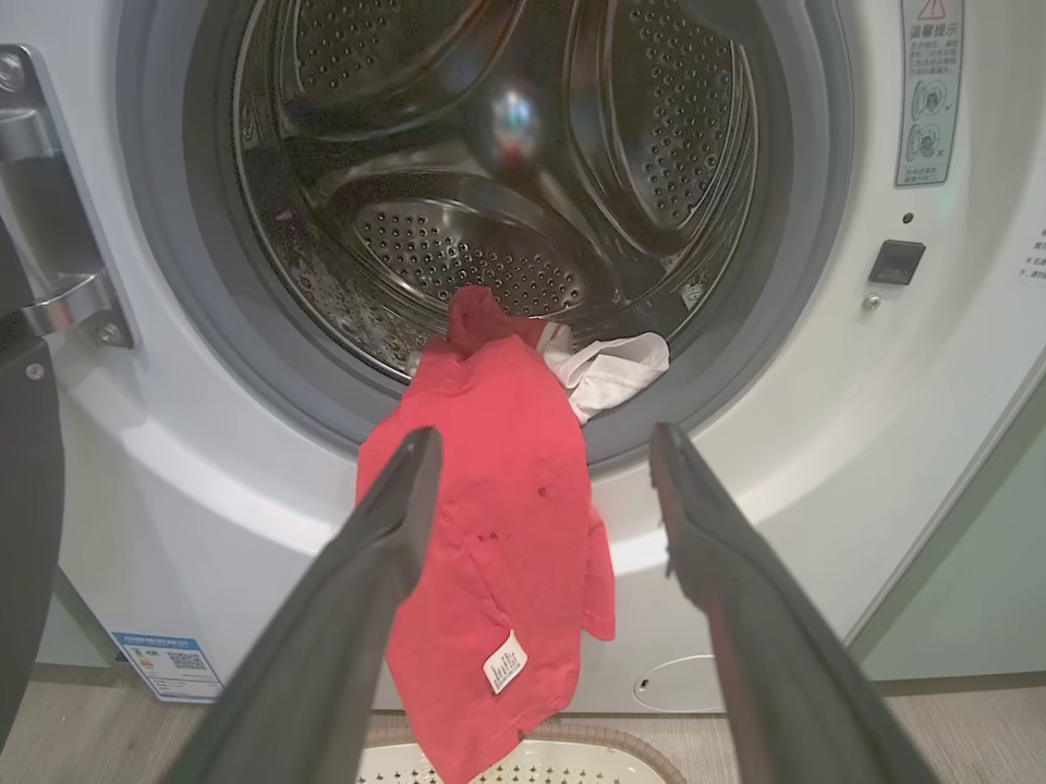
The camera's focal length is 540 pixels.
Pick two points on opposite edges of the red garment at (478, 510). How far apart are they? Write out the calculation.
Actual size ≈ 28.3 cm
Endpoints: (444, 337), (523, 731)
Apparent size = √((523 - 444)² + (731 - 337)²) = 402 px
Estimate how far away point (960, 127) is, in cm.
23.0
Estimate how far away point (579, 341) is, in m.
0.373
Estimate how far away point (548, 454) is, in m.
0.328
